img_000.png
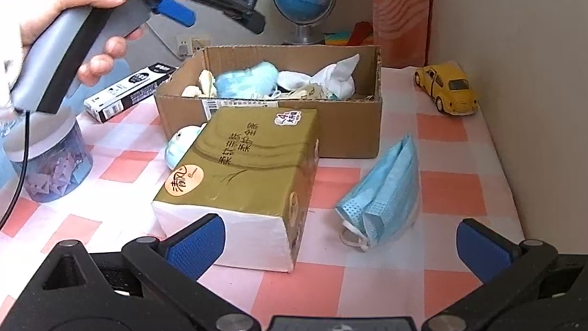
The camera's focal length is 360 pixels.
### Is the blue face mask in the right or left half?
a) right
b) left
a)

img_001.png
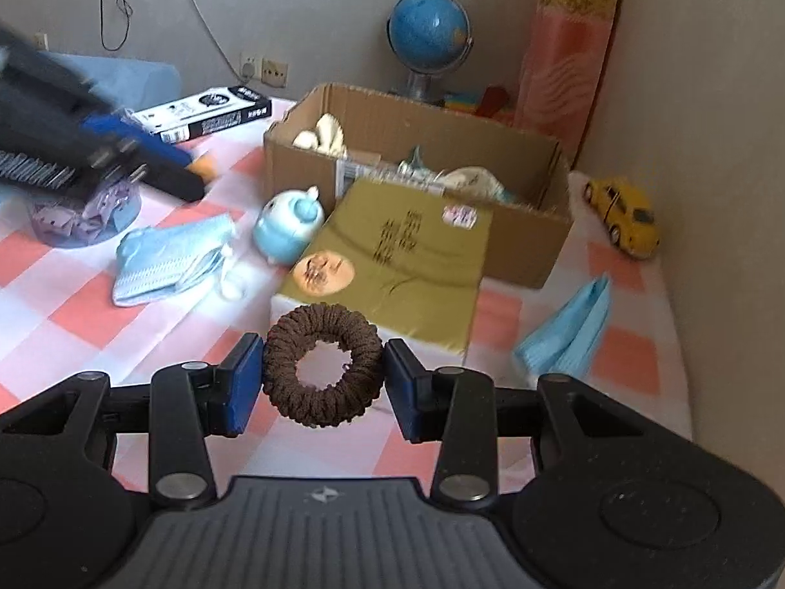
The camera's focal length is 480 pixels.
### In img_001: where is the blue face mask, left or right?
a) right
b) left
b)

